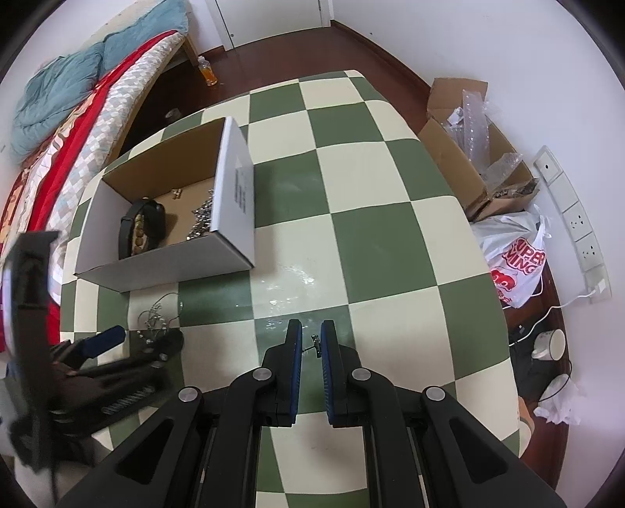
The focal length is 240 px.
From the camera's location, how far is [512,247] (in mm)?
410

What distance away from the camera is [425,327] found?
0.162 metres

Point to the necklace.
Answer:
[156, 319]

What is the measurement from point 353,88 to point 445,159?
41.5 centimetres

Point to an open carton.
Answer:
(469, 156)

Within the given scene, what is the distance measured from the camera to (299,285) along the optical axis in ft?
0.605

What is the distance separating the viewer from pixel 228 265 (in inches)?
7.03

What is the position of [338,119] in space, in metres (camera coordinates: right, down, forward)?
(0.031, -0.166, 0.237)

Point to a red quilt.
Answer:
(70,129)

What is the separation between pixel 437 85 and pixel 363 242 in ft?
2.013

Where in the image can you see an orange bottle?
[209,74]

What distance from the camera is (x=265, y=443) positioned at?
0.485 feet

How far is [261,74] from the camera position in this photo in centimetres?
102.0

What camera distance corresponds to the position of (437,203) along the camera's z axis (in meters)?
0.191

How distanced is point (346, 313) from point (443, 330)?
77 millimetres

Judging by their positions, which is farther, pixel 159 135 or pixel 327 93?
pixel 159 135

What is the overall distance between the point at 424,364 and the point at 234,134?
0.231 m

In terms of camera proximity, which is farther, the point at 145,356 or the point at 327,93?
the point at 327,93

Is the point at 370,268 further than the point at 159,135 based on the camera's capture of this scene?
No

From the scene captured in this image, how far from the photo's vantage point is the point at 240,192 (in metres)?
0.176

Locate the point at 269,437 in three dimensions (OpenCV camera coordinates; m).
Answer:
(-0.032, 0.131, 0.149)

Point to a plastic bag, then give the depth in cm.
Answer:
(516,262), 39.8 cm
